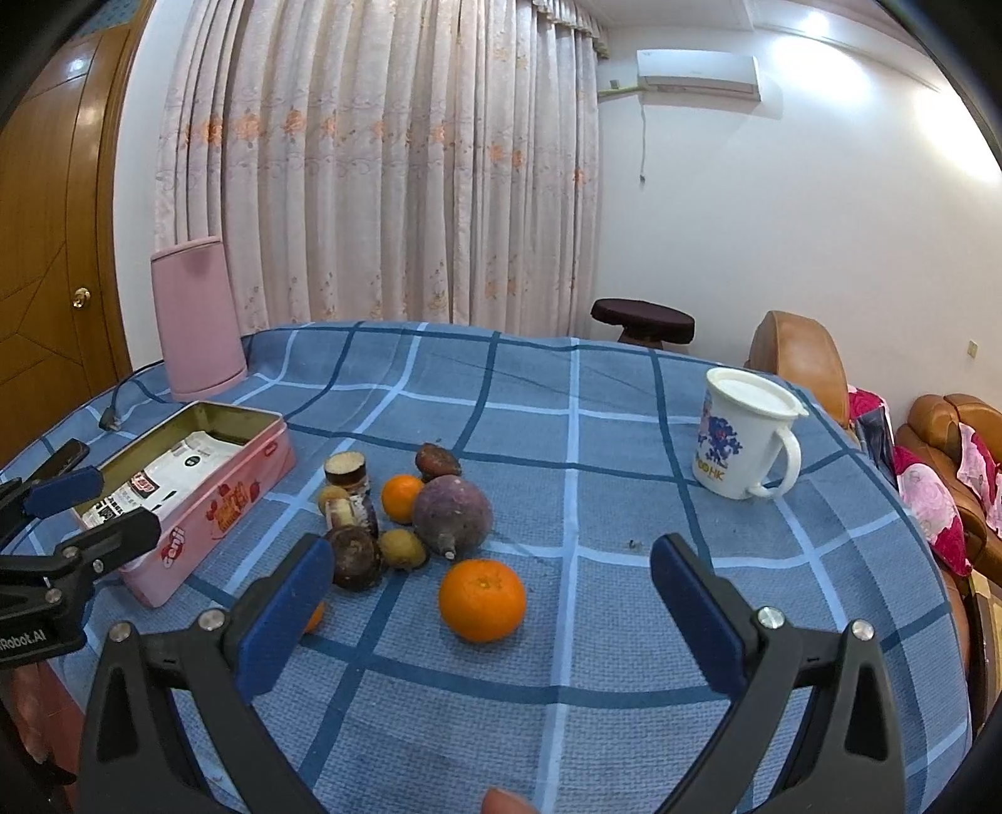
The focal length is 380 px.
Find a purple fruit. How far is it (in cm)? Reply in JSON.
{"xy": [454, 518], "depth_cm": 21.9}
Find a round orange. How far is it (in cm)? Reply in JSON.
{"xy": [481, 597], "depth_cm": 17.6}
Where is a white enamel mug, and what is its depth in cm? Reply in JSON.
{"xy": [749, 414], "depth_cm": 25.4}
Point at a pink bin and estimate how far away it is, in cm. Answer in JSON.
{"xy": [196, 312], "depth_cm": 39.5}
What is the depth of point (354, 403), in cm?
43.1
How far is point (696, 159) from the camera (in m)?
1.726
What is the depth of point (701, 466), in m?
0.313
